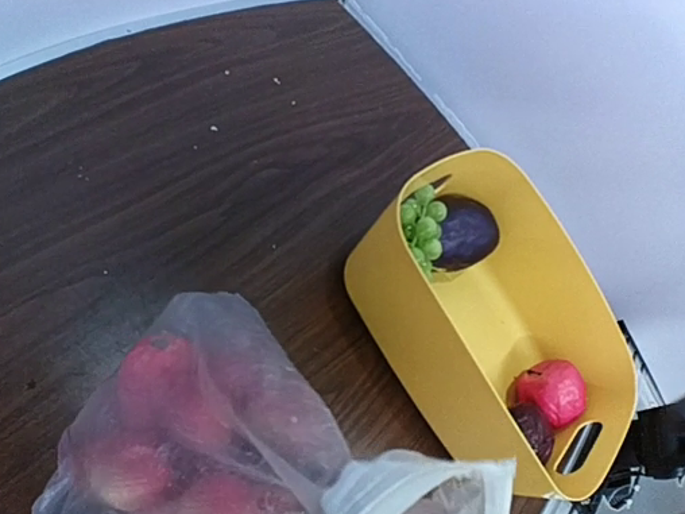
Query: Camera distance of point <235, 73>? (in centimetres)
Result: 46.8 cm
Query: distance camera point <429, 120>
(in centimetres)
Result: 59.6 cm
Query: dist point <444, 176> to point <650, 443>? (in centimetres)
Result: 38.8 cm
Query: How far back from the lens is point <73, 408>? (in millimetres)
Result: 269 mm
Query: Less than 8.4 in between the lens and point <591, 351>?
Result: no
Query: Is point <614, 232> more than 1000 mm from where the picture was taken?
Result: no
